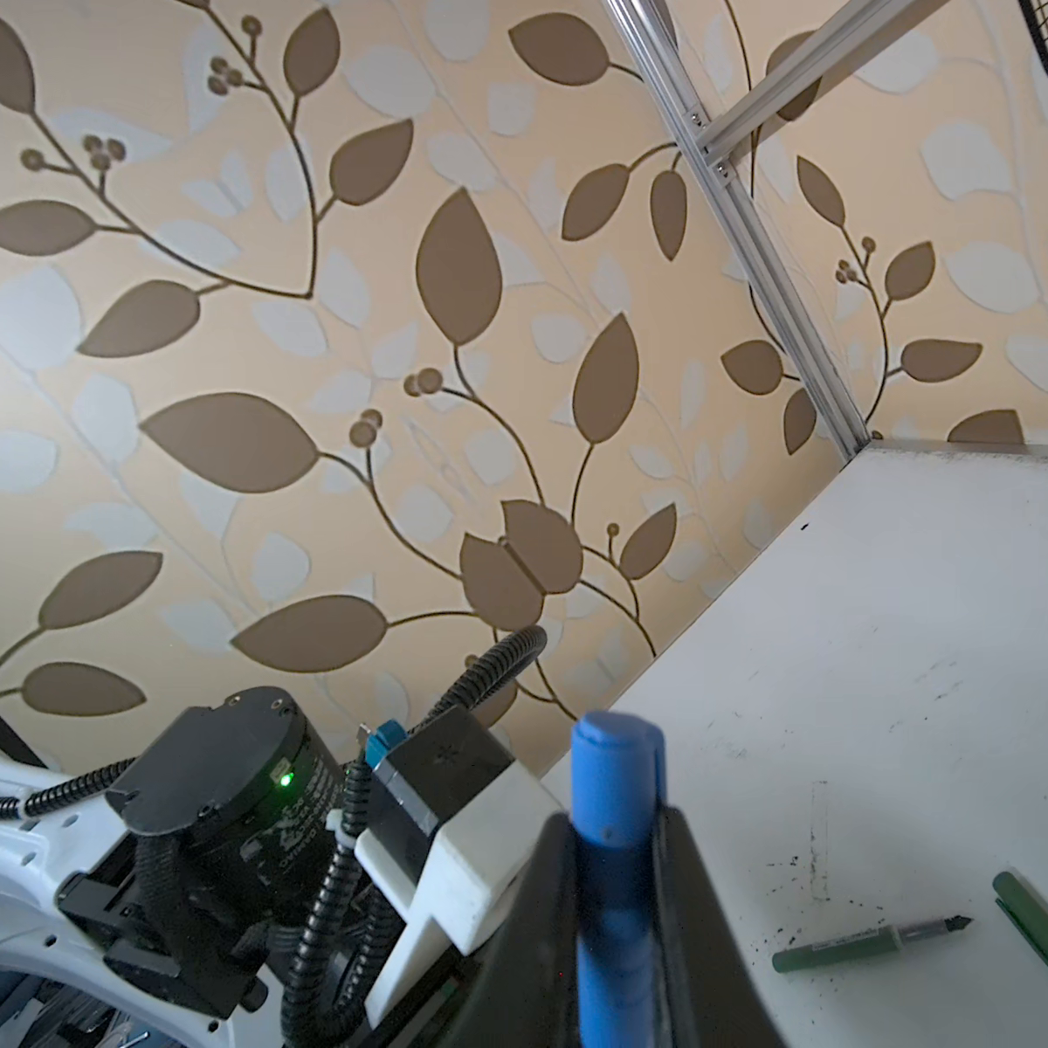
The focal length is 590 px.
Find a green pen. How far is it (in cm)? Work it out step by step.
Position in the image: (885, 941)
Edges: (772, 961), (965, 926)
Apparent size = √((965 - 772)² + (961 - 926)²) = 196 px
Real size ≈ 11.7 cm
Distance from the camera = focal length · real size / apparent size = 590 · 11.7 / 196 = 35.2 cm
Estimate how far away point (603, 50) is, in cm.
68.9
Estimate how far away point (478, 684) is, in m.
0.210
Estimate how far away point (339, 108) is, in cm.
60.1
